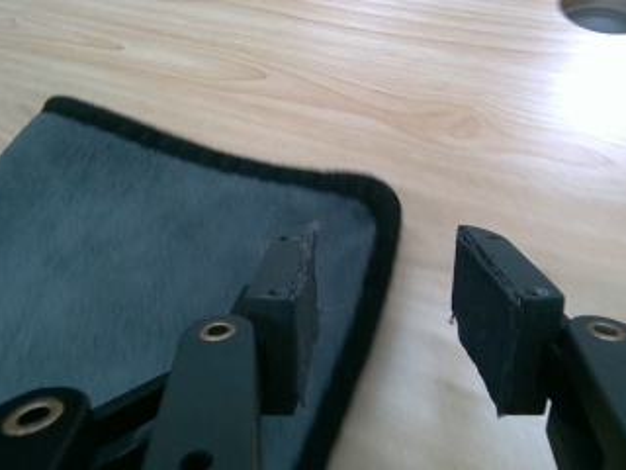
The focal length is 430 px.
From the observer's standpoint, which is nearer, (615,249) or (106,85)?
(615,249)

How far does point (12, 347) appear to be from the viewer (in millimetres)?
169

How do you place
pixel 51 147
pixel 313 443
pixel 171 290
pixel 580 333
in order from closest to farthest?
1. pixel 580 333
2. pixel 313 443
3. pixel 171 290
4. pixel 51 147

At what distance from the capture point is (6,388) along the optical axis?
0.16m

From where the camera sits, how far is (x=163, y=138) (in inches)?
8.28

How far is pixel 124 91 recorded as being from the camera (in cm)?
23.8

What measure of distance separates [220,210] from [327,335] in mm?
71

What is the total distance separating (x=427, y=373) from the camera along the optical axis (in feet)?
0.44

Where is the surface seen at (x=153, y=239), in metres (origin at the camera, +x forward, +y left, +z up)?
(0.180, 0.065, -0.002)

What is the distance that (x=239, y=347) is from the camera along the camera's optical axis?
0.07 meters

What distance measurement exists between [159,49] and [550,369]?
257mm

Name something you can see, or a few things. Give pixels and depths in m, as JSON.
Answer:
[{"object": "cloth", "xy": [114, 255], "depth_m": 0.180}]

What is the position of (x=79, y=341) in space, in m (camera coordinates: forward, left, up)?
(0.164, 0.086, -0.039)

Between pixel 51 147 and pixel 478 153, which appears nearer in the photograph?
pixel 478 153

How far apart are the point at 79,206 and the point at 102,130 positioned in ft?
0.15

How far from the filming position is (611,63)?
0.589ft

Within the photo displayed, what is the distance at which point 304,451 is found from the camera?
0.13 m

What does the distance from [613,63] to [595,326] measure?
17.0 centimetres
